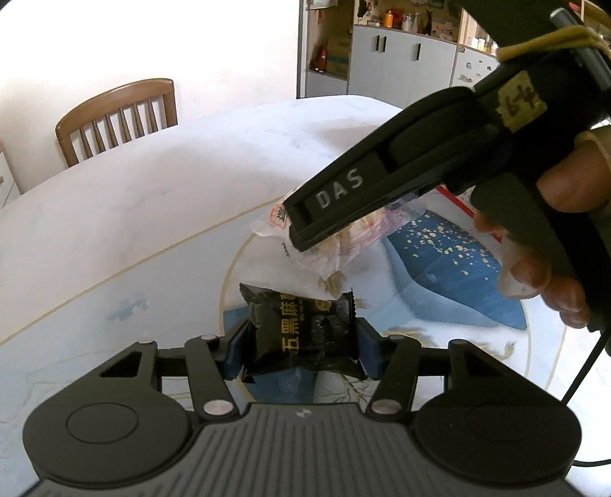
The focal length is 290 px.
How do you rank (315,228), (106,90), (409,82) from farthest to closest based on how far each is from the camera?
(409,82)
(106,90)
(315,228)

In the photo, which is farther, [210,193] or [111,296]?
[210,193]

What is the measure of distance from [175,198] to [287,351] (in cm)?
22.8

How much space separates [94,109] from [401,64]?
7.052 ft

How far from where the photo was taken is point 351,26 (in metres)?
2.02

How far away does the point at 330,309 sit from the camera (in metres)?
0.14

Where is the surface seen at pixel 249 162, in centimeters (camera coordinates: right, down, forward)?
(-6.7, -11.3, 33.4)

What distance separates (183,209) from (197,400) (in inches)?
9.37

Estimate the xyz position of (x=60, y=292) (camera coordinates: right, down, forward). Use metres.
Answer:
(-0.215, 0.033, 0.183)

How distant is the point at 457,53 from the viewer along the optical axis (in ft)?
4.66

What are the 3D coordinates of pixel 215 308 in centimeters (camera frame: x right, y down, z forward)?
(-6.1, 3.7, 18.9)

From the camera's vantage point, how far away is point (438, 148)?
68mm

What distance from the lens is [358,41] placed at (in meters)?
1.99

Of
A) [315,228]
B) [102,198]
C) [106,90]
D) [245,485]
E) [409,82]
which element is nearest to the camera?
[245,485]

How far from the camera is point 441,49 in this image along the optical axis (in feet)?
4.91

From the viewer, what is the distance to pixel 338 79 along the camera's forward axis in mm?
2428

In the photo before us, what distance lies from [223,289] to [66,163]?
0.97m

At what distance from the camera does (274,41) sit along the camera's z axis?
0.99 metres

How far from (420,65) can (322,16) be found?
1.34 metres

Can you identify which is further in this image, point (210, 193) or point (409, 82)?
point (409, 82)

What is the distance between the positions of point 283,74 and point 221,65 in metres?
0.32

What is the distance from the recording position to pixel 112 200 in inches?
10.83

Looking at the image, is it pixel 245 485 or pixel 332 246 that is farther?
pixel 332 246
